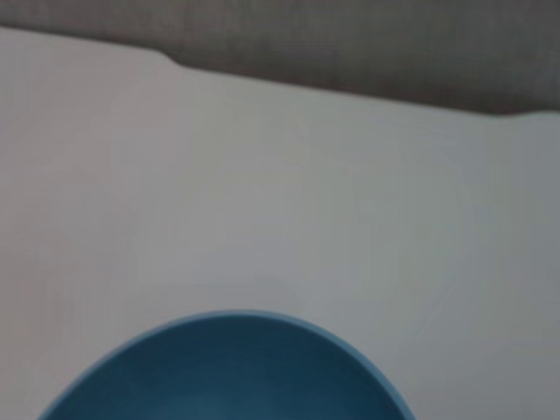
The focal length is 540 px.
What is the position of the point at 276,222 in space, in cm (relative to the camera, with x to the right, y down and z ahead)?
(-0.3, 0.9, 38.6)

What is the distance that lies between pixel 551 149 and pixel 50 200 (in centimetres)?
39.5

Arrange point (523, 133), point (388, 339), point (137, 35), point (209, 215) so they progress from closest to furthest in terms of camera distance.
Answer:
point (388, 339) < point (209, 215) < point (523, 133) < point (137, 35)

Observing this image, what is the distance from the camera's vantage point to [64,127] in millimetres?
490

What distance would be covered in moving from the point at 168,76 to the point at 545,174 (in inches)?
14.18

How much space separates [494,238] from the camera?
37.0 cm

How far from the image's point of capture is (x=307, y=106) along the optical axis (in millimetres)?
506

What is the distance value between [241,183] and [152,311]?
134 mm

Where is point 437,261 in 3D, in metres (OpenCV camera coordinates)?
(0.103, 0.033, 0.355)

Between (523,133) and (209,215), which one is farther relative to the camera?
(523,133)

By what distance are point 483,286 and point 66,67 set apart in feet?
1.524

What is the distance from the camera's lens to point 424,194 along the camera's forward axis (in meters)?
0.406

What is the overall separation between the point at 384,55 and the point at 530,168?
177 mm

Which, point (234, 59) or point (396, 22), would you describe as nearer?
point (396, 22)

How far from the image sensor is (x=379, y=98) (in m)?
0.552

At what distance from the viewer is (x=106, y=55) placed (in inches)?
23.25

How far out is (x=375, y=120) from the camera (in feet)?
1.586

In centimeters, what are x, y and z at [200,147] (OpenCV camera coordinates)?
(-6.7, -5.2, 46.0)

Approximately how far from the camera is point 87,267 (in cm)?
35.7

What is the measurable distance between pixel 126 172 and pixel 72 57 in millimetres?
228

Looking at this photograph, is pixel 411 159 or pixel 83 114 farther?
pixel 83 114

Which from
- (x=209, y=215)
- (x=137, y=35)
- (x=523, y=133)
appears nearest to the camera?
(x=209, y=215)

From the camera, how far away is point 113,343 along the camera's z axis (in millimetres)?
311
